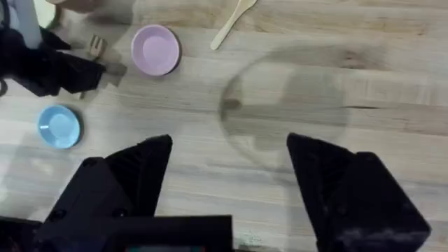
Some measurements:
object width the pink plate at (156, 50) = 78 millimeters.
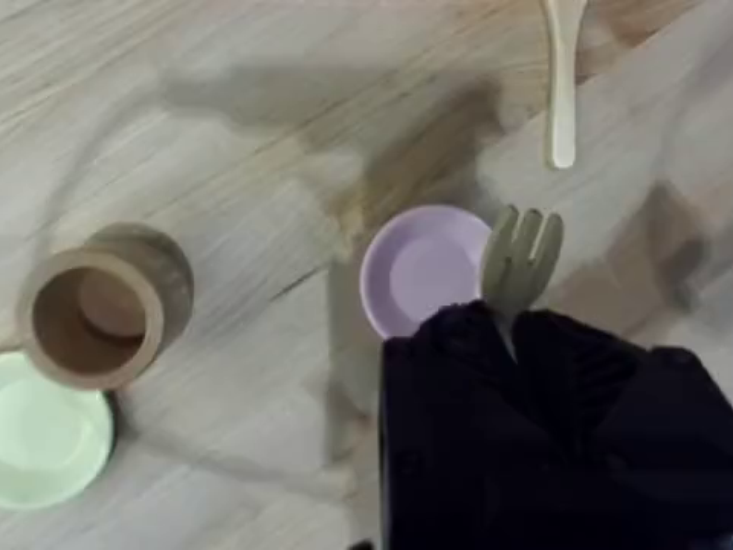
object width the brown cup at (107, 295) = 55 millimeters.
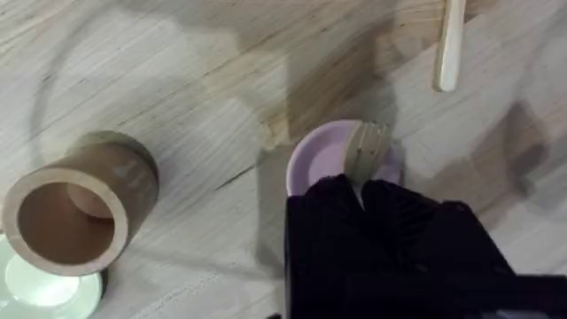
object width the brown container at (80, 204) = 55 millimeters.
